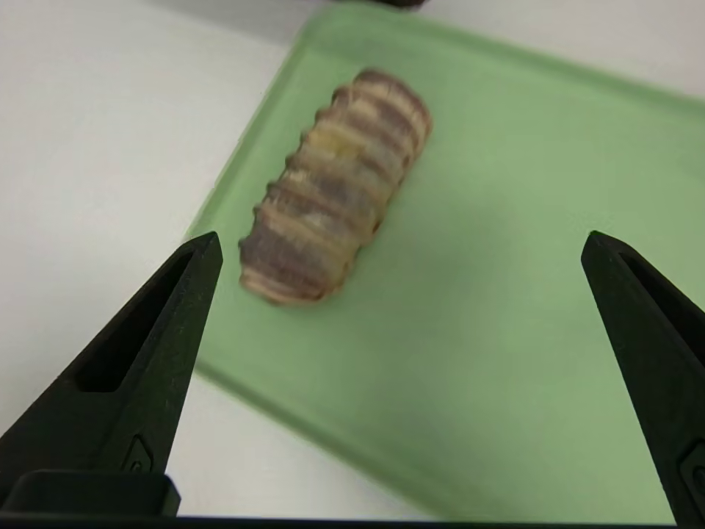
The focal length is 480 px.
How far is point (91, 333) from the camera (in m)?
0.322
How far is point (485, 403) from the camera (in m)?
0.263
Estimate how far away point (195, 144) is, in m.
0.341
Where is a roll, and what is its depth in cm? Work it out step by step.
Pixel: (336, 183)
Opposite edges: (263, 298), (405, 84)
Size in the image = √((405 − 263)² + (298 − 84)²) = 257 px
Physical size ≈ 14.9 cm
Depth = focal length × physical size ÷ size in the image = 480 × 14.9 ÷ 257 = 27.8 cm
